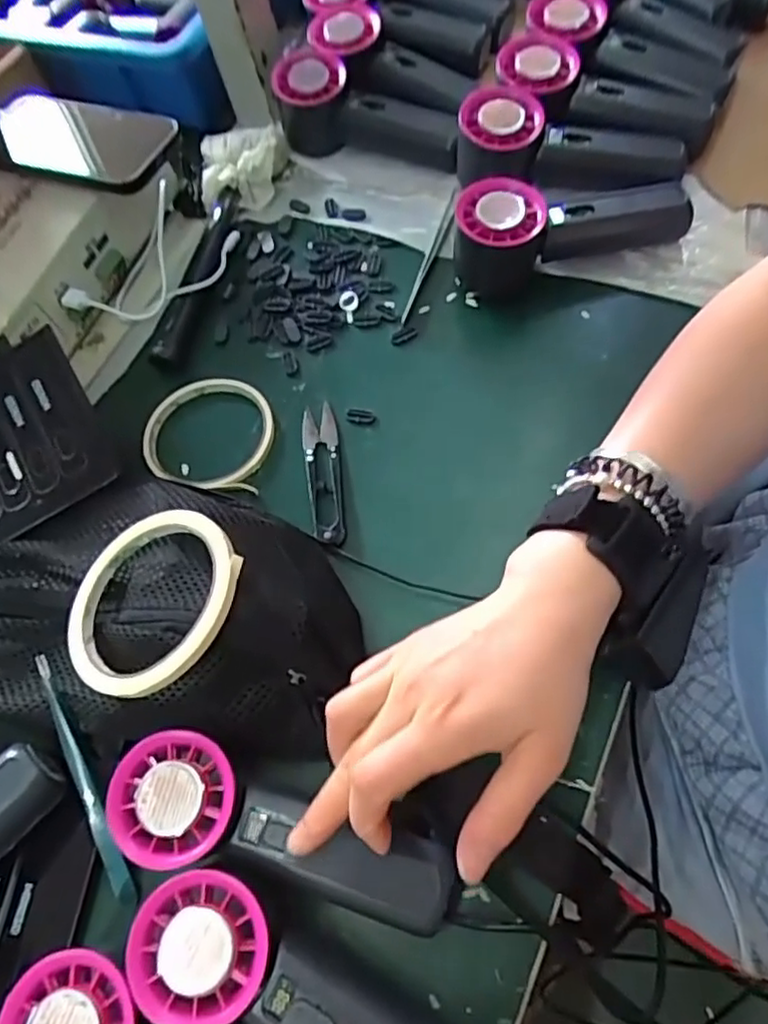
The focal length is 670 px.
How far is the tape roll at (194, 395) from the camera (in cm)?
44.6
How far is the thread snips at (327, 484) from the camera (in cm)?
41.8
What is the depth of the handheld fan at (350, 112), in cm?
52.8
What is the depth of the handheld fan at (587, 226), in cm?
45.7
